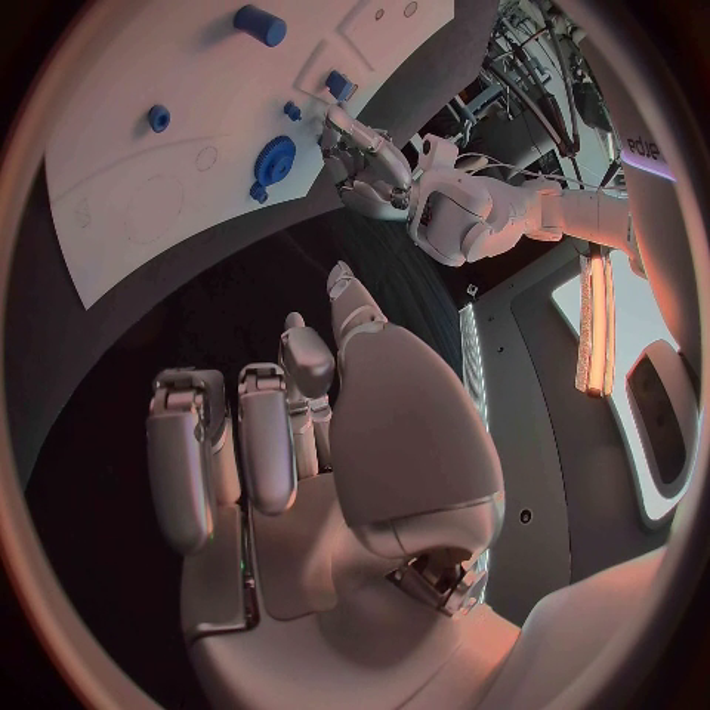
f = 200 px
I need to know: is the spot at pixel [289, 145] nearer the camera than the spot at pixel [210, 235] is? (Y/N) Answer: Y
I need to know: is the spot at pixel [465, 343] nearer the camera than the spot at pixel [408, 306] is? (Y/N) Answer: N
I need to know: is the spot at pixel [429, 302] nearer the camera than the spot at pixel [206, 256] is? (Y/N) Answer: N
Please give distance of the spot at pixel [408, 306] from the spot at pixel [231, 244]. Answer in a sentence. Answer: Measured point to point, the spot at pixel [408, 306] and the spot at pixel [231, 244] are 134.9 centimeters apart.
